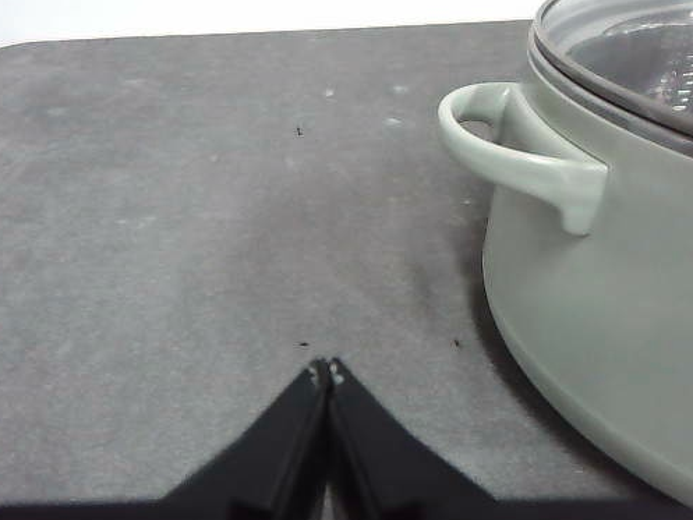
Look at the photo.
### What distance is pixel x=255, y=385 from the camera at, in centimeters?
28.2

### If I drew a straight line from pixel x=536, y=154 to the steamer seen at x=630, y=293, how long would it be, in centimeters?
5.4

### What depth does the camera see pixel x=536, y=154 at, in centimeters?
21.3

